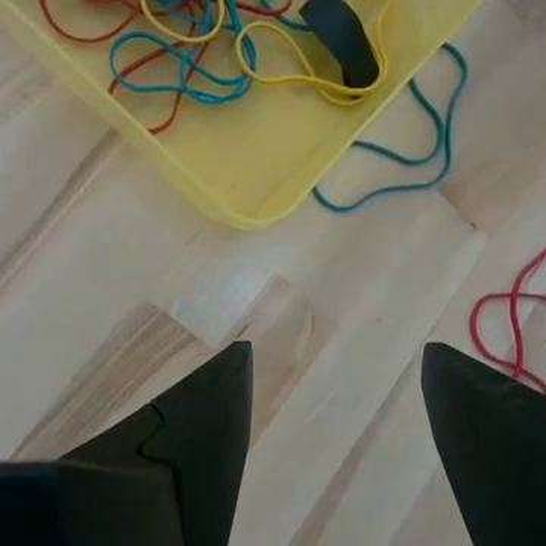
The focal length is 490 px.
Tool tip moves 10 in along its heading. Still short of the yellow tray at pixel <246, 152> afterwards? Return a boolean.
false
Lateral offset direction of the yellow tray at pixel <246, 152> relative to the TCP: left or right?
left
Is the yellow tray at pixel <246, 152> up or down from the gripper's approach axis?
up
